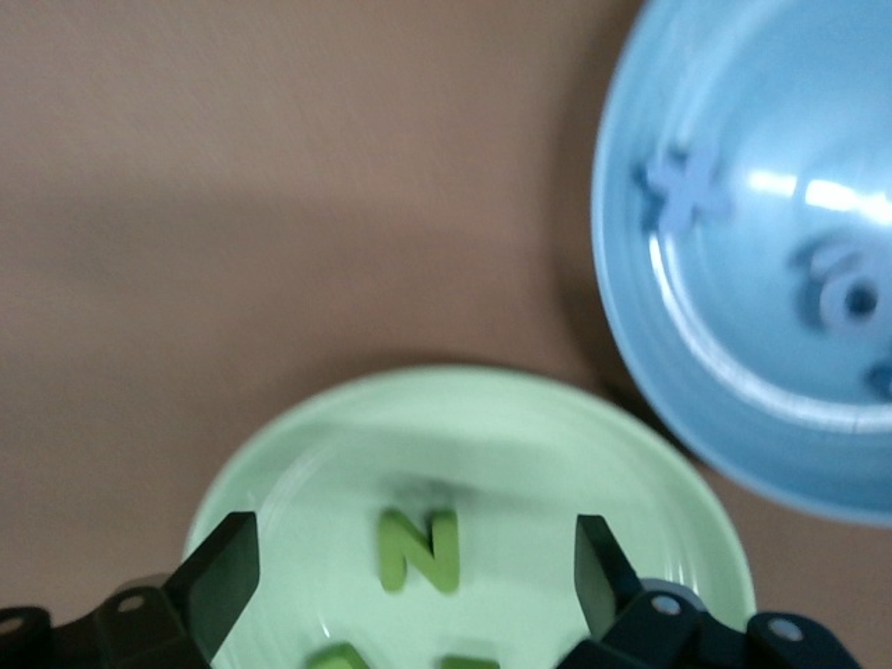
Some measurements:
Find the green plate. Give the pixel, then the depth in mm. (558, 446), 189 mm
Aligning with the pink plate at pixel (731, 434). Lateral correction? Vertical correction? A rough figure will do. No pink plate in view, so I can't say.
